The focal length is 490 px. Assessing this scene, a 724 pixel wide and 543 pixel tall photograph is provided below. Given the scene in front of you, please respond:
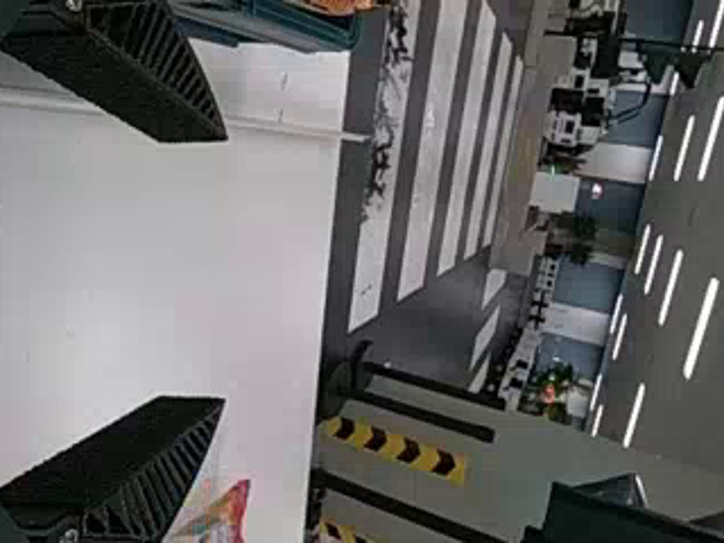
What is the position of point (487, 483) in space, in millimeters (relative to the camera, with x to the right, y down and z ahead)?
(625, 1051, 2388)

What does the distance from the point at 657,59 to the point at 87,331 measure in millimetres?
6607

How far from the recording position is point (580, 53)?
7840 mm

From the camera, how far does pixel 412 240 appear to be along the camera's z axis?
343.5 centimetres

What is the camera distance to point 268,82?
0.503 m

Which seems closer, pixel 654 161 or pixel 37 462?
pixel 37 462

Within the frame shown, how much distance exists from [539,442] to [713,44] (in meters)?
8.830

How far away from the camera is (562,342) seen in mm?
14587

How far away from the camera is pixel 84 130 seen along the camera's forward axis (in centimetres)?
34.8

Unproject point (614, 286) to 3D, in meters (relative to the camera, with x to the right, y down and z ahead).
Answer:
(7.435, 0.438, 13.878)

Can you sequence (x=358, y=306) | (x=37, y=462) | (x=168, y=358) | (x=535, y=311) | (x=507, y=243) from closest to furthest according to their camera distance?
(x=37, y=462) < (x=168, y=358) < (x=358, y=306) < (x=507, y=243) < (x=535, y=311)

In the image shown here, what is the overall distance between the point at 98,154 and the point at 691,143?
10580mm

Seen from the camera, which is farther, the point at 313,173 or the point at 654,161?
the point at 654,161

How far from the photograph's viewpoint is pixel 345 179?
91.41 inches

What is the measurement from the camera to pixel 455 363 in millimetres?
5929

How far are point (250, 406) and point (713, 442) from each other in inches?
209.40

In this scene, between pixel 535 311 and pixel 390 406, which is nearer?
pixel 390 406

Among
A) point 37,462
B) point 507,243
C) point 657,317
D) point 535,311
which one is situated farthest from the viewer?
point 535,311

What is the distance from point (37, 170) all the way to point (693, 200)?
8967 mm

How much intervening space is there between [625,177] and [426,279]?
1209.8cm

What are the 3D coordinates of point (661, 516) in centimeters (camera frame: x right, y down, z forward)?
(96.6, 79.4, 149.9)

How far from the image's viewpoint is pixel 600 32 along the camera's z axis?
301.18 inches

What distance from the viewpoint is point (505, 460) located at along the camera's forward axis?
100.85 inches
